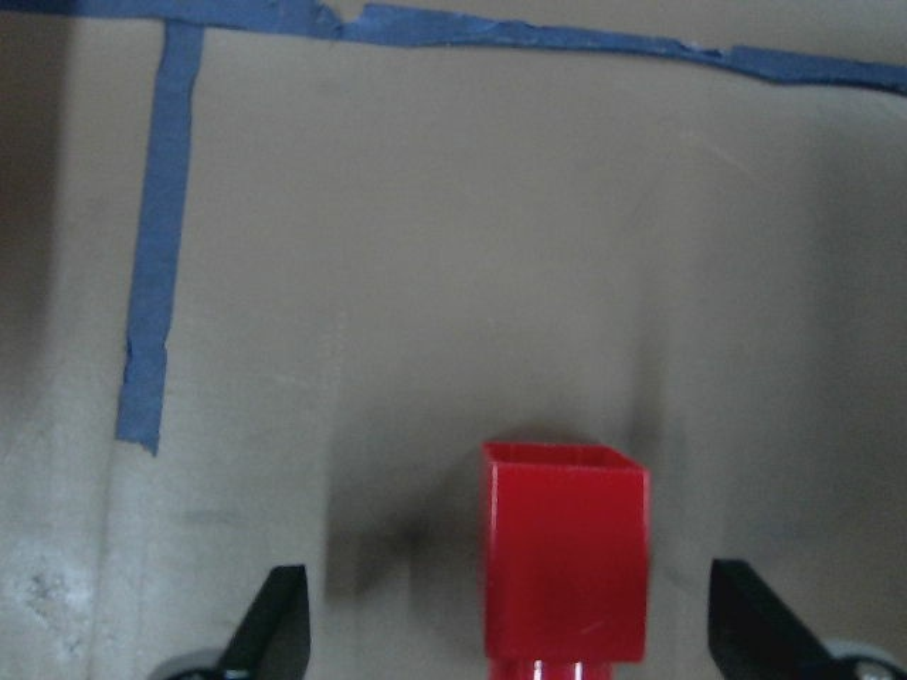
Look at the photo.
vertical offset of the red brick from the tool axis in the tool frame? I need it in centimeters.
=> Up 1.8 cm
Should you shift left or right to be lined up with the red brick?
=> Right
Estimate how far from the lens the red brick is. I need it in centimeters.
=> 12.7 cm
